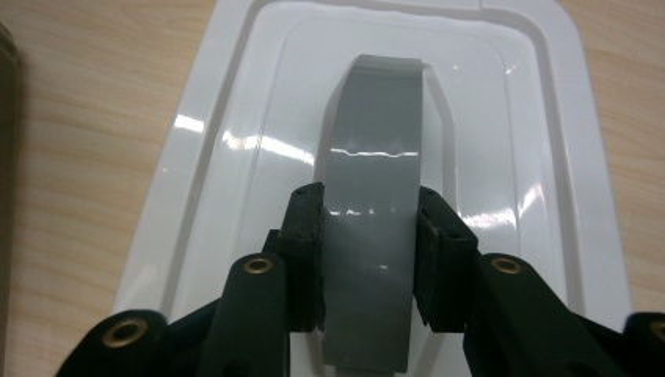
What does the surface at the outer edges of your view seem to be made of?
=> It seems to be made of light wood, or something with a wood-grain finish.
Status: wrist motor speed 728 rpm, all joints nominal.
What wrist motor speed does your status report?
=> My wrist motor speed is reported as 728 rpm.
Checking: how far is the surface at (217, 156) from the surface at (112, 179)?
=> 4.3 cm
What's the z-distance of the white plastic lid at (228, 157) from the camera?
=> I'd estimate 14.3 cm.
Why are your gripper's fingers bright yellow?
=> They're not yellow; they're black.
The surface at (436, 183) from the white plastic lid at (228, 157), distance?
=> They're about 8.7 cm apart.
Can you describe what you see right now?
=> My black gripper fingers are on either side of a shiny grey band-like object, above a white, rounded-corner plastic piece on a wood-grain surface.
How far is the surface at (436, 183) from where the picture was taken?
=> Close to 14.1 cm.
